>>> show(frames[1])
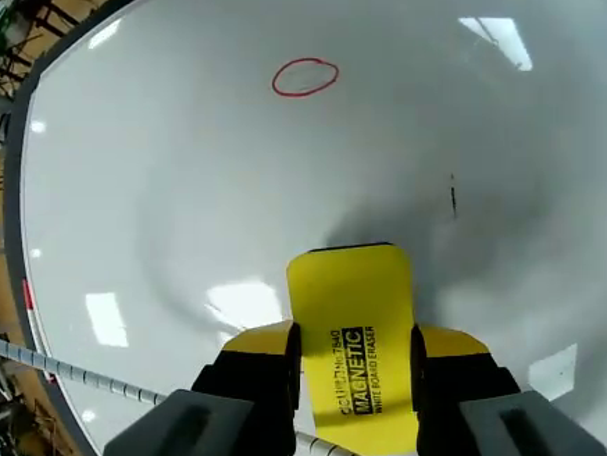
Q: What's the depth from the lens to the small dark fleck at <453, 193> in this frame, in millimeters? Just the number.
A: 142
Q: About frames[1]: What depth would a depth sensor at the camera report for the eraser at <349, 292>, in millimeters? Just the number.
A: 102
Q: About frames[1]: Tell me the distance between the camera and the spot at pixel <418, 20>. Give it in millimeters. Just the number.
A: 141
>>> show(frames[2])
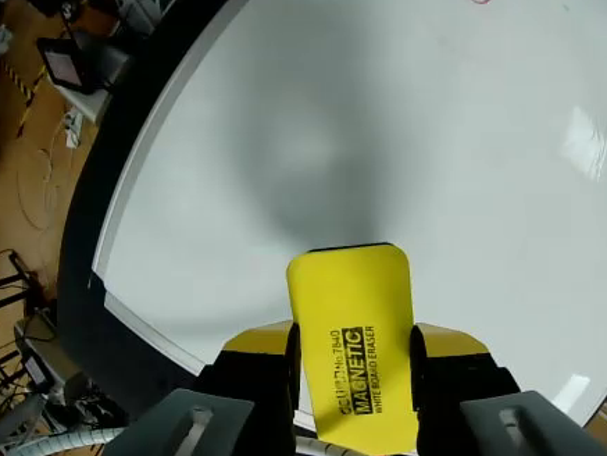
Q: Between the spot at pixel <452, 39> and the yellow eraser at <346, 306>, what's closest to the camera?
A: yellow eraser at <346, 306>
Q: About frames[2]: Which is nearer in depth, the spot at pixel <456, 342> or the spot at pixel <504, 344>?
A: spot at pixel <456, 342>
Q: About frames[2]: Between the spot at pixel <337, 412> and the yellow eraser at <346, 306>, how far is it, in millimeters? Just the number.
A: 46
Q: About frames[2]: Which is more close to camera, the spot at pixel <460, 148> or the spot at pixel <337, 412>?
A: spot at pixel <337, 412>
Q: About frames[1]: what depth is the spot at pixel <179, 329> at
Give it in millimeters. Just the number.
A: 181
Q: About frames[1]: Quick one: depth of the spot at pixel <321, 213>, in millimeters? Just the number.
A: 158
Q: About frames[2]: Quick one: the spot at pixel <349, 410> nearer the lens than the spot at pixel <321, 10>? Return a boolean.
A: true
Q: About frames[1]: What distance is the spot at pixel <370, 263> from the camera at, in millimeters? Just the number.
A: 101
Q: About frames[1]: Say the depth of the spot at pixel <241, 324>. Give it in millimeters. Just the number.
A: 171
